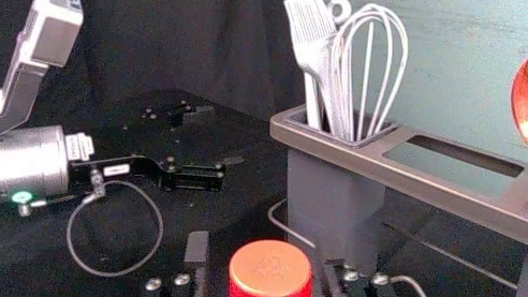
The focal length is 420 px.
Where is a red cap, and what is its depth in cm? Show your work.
Pixel: (269, 284)
Opposite edges: (229, 287), (312, 287)
Size in pixels = 312 − 229 = 83 px
Physical size ≈ 2.9 cm
Distance from the camera = focal length × physical size / size in pixels = 420 × 2.9 / 83 = 14.7 cm
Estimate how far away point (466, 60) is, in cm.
72.4
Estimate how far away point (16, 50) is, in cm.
28.9
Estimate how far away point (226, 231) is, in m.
0.438
